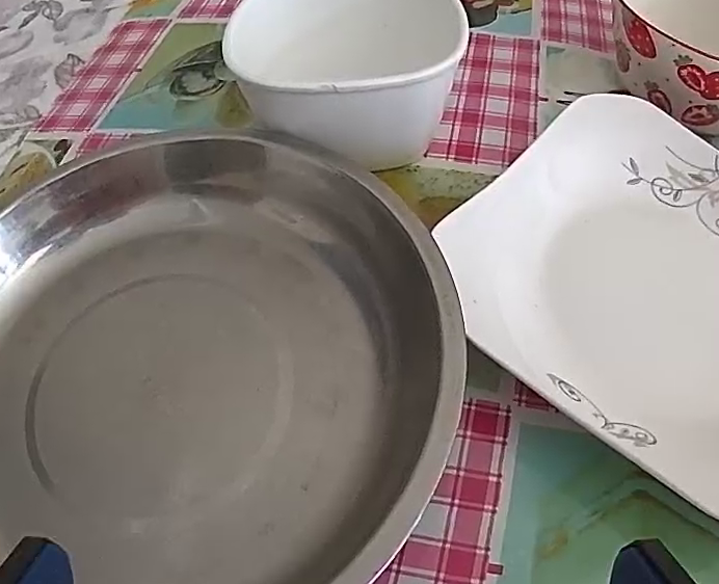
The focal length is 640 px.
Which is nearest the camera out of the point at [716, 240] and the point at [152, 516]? point at [152, 516]
